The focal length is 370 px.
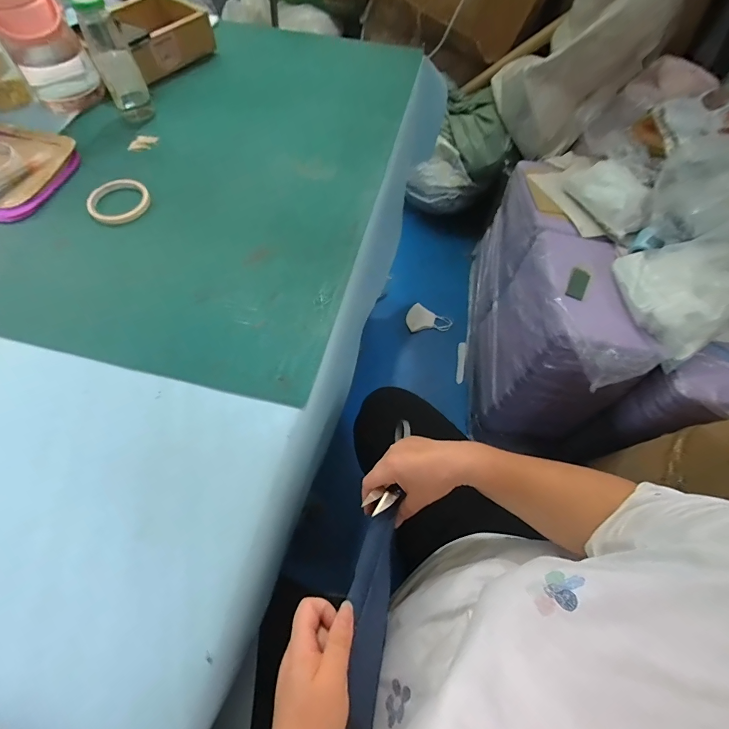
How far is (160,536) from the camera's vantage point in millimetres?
385

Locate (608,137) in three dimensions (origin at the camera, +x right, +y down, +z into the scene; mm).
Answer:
(638, -594, 961)

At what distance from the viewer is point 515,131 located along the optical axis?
116.4 centimetres

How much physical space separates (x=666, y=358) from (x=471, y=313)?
61.1cm

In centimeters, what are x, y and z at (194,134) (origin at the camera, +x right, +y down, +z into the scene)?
(-31.1, -42.1, 67.2)

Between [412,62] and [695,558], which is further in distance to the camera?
[412,62]

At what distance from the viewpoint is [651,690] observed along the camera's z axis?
0.198m

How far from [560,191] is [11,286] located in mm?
1210

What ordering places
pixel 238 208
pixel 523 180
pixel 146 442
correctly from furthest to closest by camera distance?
pixel 523 180 → pixel 238 208 → pixel 146 442

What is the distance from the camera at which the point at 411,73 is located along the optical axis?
0.742 metres

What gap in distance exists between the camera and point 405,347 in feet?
4.442

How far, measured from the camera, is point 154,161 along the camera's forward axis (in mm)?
640

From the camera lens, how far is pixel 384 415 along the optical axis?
2.389 ft

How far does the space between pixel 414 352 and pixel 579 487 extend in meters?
0.957

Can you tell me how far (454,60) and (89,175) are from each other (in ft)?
3.973

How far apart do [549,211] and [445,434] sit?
76.3 centimetres

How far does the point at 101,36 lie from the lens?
589 millimetres

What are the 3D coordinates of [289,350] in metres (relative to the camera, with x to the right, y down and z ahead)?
(-0.098, -0.019, 0.477)

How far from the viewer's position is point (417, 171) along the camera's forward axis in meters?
1.359

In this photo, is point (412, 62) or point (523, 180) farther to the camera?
point (523, 180)

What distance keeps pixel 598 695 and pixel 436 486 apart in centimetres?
21.9

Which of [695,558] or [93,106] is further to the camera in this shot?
[93,106]

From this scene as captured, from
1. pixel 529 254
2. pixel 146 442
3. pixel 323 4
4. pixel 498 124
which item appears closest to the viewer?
pixel 146 442
